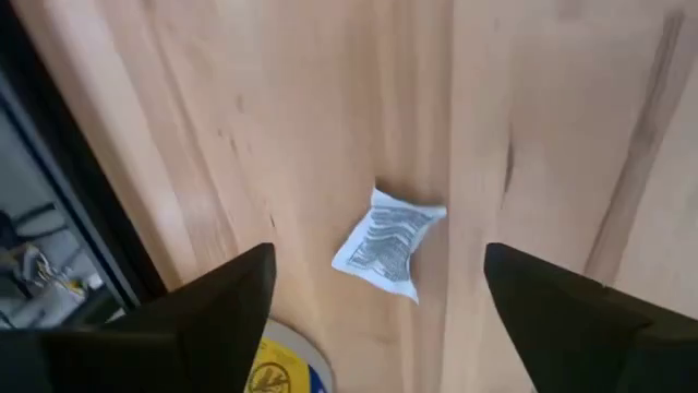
Query: Find which of pixel x=666, y=161 and pixel x=137, y=357 lies farther from the camera.
Result: pixel x=666, y=161
Query: Which one's nearer, pixel x=236, y=162 or pixel x=397, y=60?
Result: pixel x=397, y=60
Query: Tell me the distance from the camera to pixel x=393, y=36. (Unit: centimetres)
Result: 11.9
Query: How far away from the viewer does pixel x=333, y=170 sit (centimetres)?
Result: 15.3
Query: What depth does the camera see pixel x=189, y=126 at (centimetres)?
Result: 15.7
Query: Can you estimate how far pixel x=333, y=170 is from pixel x=397, y=60 (centimetres)?
Result: 5.2
